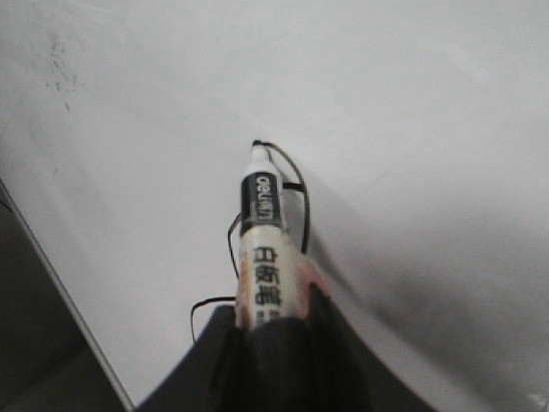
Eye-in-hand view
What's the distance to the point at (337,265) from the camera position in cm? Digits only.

18.0

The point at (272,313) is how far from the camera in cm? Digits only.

10.6

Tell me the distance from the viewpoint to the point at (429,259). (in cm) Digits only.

14.9

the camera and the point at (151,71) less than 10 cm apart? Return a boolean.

false

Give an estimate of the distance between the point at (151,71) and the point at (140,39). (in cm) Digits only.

1.5

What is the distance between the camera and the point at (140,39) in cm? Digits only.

23.3

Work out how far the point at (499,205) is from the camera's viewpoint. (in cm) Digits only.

12.9

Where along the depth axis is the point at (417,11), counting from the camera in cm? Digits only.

12.9

